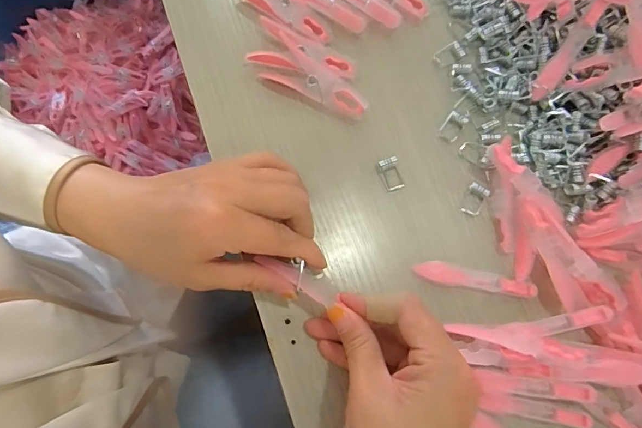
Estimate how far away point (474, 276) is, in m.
0.287
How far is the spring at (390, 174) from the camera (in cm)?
30.6
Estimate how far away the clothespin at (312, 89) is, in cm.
31.5
